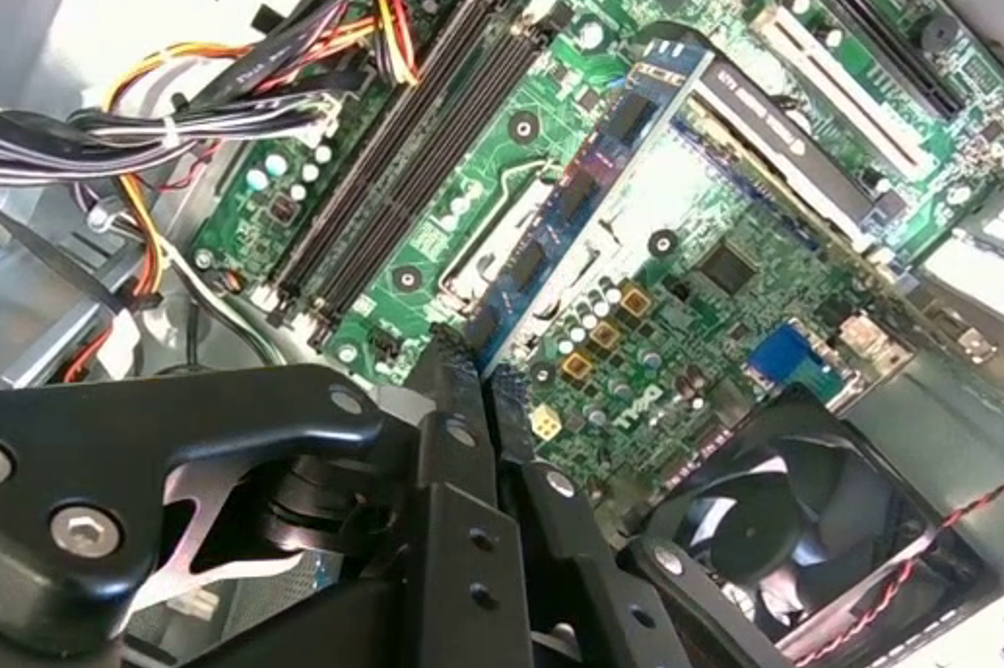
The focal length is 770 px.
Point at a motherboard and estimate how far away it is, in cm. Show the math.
Pixel: (669, 191)
Edge pixels: (421, 46), (917, 345)
Span in pixels = √((917 − 421)² + (345 − 46)²) = 579 px
Physical span ≈ 21.9 cm
Depth = focal length × physical span ÷ span in pixels = 770 × 21.9 ÷ 579 = 29.1 cm
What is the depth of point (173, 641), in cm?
30.8
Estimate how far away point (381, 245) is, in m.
0.311
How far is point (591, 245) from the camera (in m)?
0.309
